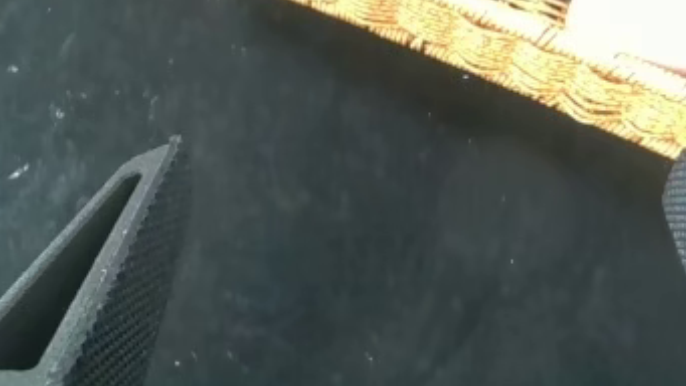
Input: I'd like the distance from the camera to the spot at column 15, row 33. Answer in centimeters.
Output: about 36.1 cm
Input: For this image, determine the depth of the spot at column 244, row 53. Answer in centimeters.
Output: about 33.4 cm
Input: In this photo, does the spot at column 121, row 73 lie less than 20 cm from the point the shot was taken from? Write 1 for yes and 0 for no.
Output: 0
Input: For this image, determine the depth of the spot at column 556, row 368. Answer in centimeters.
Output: about 27.3 cm
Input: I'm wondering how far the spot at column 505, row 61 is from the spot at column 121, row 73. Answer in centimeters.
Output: about 19.5 cm
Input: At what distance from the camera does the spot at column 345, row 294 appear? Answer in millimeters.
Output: about 298 mm
